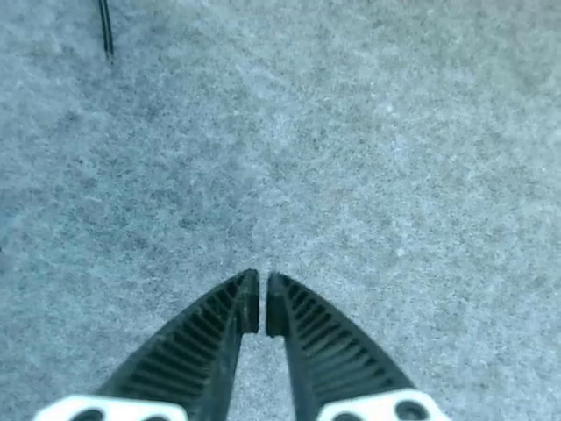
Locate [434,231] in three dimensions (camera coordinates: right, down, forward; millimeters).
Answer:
(68, 10, 187)

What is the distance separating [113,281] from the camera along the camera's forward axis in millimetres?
167

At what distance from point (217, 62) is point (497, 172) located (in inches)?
5.69

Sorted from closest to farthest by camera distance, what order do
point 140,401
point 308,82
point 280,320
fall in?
1. point 140,401
2. point 280,320
3. point 308,82

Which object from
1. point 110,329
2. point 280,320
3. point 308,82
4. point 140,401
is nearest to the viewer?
point 140,401

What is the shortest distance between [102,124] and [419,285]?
16.0cm

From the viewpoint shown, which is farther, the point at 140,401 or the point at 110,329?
the point at 110,329

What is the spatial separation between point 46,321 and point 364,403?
0.143m

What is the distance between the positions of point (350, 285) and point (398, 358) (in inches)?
1.52

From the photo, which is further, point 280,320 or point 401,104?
point 401,104

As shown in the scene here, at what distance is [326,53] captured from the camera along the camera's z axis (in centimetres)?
19.3

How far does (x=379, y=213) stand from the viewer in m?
0.184

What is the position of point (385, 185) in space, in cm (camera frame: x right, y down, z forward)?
(4.5, -1.2, 18.7)

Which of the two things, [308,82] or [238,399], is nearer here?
[238,399]

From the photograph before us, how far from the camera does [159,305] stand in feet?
0.551

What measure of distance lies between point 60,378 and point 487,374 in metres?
0.184

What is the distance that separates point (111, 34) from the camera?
0.181m

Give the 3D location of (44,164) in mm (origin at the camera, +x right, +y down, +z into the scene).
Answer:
(-105, -20, 170)

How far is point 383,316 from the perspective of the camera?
17.9cm

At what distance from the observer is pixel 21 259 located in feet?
0.537

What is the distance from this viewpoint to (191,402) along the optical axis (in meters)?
0.078

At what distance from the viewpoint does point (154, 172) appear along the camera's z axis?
175 millimetres

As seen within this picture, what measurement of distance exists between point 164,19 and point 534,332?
0.743ft
